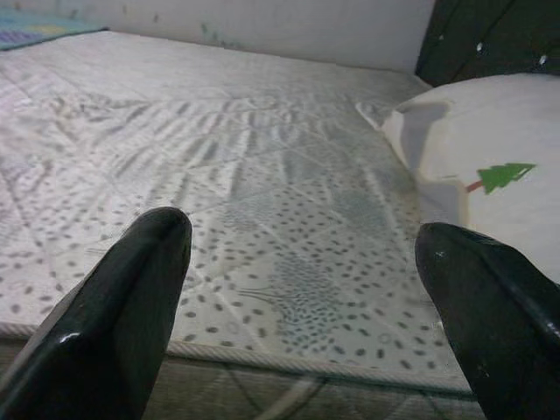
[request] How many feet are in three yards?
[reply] Nine feet
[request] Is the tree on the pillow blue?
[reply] No, it's green.
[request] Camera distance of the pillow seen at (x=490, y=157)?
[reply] That's 38.1 cm.
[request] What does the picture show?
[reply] Two dark gripper fingers in front of a bed with a pale patterned cover and a white pillow on the right.
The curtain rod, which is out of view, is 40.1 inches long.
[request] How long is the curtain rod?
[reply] 40.1 inches
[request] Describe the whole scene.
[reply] A pale bed cover with dark spots and leaf-like patterns stretches back to a light, marked wall. A white pillow with a small tree print rests on the right against a dark, studded surface. Two glossy black gripper fingers reach in from the lower corners.
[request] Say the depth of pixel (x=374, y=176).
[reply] Its depth is about 58.4 cm.
